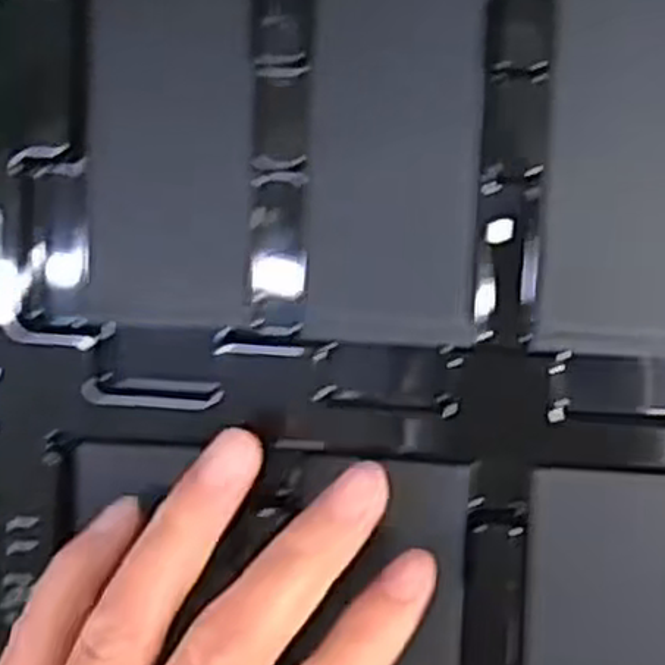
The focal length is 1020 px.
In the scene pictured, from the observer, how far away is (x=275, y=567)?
0.230 meters

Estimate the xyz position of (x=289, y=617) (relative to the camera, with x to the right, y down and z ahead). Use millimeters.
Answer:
(-9, 63, 229)

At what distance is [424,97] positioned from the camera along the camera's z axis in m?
0.250

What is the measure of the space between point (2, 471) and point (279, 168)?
0.349 ft

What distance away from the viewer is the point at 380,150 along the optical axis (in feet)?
0.831

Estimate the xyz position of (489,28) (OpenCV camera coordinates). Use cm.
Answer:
(3.8, -7.4, 24.3)

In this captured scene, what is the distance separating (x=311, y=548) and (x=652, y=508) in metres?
0.088

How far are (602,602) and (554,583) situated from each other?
0.042 feet

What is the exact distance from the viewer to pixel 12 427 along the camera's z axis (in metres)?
0.271

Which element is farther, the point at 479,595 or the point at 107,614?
the point at 479,595

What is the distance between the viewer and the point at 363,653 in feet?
0.773

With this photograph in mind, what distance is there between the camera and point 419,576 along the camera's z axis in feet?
0.800

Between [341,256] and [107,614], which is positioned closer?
[107,614]

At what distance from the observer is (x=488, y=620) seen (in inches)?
10.29

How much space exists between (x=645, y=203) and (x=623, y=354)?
3.8 centimetres

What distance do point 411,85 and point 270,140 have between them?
1.49 inches

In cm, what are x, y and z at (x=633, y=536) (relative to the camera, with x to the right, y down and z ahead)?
(7.6, 5.1, 25.4)

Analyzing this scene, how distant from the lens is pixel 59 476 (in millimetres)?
270

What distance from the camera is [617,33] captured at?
9.45 inches

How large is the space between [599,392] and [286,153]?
99mm

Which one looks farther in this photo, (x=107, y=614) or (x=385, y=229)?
(x=385, y=229)
